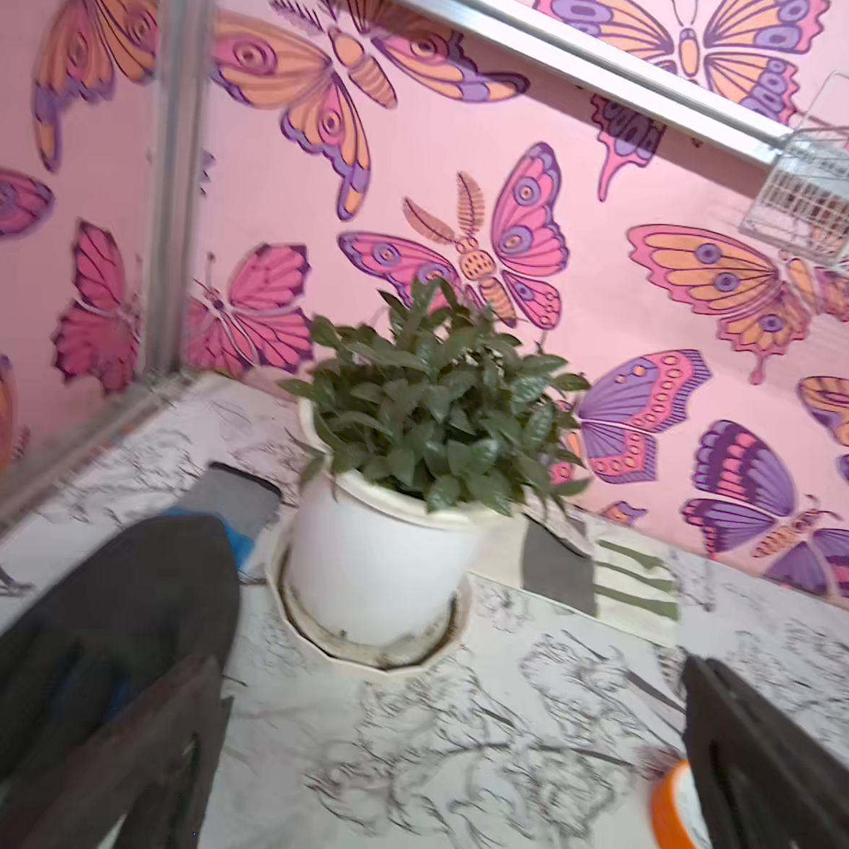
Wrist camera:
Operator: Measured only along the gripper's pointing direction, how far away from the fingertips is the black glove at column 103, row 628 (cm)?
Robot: ~12.8 cm
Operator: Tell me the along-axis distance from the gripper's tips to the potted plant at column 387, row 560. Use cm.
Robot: ~16.3 cm
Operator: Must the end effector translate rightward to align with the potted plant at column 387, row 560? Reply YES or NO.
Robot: NO
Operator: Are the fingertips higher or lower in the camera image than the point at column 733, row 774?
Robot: higher
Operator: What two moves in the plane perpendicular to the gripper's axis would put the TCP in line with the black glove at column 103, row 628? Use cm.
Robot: left by 19.8 cm, down by 13.7 cm
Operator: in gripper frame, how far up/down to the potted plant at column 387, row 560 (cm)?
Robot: down by 12.3 cm
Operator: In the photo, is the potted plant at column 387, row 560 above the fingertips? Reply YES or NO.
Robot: YES
